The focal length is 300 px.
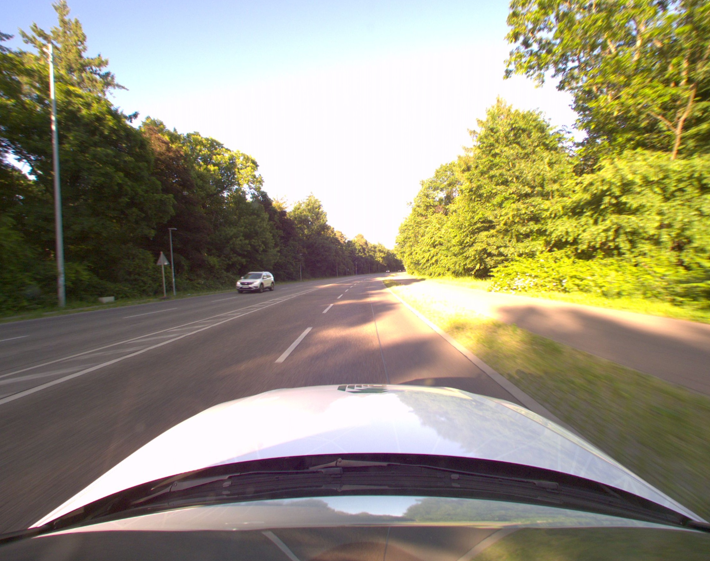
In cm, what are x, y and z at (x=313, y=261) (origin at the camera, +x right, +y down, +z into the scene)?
(-1104, -503, 7968)

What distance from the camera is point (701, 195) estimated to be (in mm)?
10695

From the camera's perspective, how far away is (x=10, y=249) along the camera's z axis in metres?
14.3

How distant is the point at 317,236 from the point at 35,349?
65564mm

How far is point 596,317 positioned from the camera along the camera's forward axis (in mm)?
7992

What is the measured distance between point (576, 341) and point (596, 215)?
1047 centimetres

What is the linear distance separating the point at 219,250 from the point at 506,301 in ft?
106

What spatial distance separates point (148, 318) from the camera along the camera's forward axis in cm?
1067

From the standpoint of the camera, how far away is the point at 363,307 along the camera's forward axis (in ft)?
41.1

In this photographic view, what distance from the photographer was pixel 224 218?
39.9 meters

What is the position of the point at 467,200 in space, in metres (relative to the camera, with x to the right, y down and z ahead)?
(8.94, -6.25, 23.62)

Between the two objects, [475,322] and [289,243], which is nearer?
[475,322]

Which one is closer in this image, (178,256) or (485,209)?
(485,209)

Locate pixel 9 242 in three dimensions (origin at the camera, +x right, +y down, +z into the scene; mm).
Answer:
(-15760, -1741, 13848)

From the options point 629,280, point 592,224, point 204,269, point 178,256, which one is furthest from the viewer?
point 204,269

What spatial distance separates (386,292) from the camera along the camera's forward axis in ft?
69.8

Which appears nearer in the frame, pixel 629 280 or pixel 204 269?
pixel 629 280

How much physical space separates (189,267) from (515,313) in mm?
28246

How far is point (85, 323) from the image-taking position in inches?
391

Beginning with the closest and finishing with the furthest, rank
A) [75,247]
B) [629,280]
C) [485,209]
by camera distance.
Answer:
[629,280] < [485,209] < [75,247]

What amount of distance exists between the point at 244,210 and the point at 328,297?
2634 cm

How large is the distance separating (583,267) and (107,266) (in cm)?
2991

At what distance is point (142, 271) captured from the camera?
71.5ft
